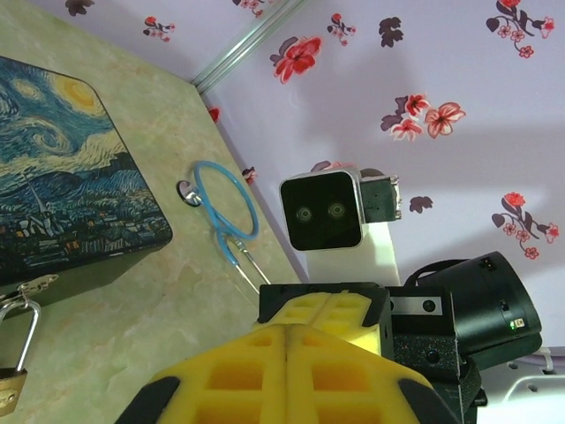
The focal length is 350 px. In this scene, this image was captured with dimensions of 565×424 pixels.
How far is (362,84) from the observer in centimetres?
69.2

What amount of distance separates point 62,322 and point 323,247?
0.230m

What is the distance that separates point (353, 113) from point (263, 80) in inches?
8.75

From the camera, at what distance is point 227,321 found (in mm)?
440

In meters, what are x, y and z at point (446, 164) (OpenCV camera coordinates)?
(0.302, -0.087, 0.637)

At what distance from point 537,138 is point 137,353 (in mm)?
673

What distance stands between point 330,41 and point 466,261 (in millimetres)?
606

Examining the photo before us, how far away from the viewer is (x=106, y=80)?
1.682 feet

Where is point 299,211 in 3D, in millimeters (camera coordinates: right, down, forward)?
(9, 0, 189)

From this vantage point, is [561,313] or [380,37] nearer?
[561,313]

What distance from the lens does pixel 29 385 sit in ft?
0.782

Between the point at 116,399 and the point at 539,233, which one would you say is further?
the point at 539,233

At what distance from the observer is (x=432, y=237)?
65.1cm

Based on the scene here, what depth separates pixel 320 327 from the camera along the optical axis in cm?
12.4

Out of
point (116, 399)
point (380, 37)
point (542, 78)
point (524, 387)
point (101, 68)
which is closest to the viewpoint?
point (524, 387)

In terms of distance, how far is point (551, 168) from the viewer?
1.884 ft

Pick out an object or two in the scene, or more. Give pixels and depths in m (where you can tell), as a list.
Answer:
- starry tin (62,177): 0.247 m
- padlock (10,389)

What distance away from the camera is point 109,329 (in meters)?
0.308
